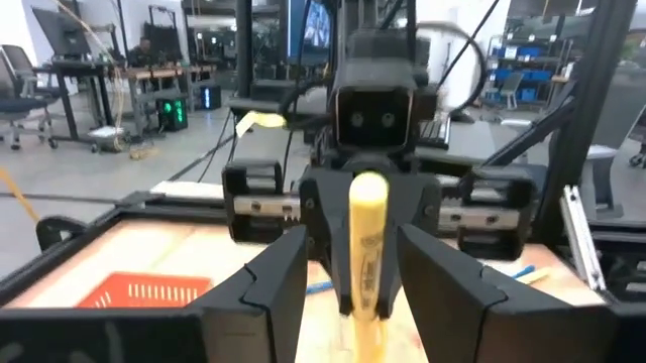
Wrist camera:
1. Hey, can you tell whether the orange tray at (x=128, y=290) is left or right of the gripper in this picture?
left
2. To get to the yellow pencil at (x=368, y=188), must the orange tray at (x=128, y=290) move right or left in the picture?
right
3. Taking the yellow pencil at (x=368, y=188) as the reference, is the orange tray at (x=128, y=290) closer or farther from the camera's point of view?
farther
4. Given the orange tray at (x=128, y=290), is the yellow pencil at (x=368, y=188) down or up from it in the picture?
up
